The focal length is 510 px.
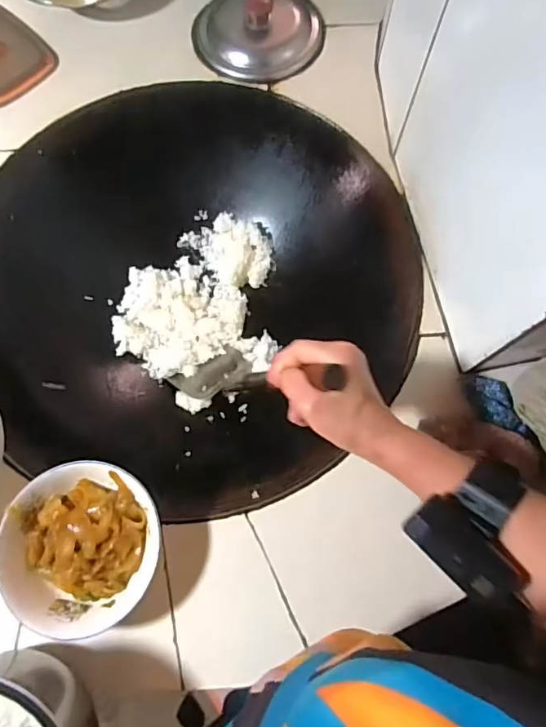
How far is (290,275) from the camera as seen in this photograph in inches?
30.12

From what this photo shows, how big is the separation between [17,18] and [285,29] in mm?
396

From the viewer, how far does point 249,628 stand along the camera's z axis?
516 millimetres

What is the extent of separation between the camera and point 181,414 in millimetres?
698

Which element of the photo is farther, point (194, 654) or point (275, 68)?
point (275, 68)

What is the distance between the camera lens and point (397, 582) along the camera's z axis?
516 millimetres

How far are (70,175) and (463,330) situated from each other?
57.0cm

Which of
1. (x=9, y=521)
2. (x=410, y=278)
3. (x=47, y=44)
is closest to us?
(x=9, y=521)

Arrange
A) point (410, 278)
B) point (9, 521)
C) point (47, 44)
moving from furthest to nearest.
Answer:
point (47, 44), point (410, 278), point (9, 521)

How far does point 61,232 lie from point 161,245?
149 millimetres

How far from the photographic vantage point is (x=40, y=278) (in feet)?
2.308

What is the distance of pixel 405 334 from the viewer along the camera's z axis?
0.613 m

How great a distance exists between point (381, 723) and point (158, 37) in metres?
0.831

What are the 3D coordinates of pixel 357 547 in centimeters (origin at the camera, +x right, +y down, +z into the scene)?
(8.5, 18.7, 53.0)

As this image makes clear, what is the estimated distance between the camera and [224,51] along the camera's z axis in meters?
0.720

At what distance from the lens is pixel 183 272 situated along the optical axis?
0.787m

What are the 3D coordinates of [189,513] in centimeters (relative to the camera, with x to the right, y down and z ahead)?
(-8.9, 16.0, 54.6)

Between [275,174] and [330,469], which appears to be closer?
[330,469]

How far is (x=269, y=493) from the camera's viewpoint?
1.825 feet

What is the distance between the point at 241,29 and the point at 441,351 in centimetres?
54.8

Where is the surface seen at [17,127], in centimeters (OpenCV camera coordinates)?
(-35.4, -32.7, 67.9)

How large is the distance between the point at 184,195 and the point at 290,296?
0.229m
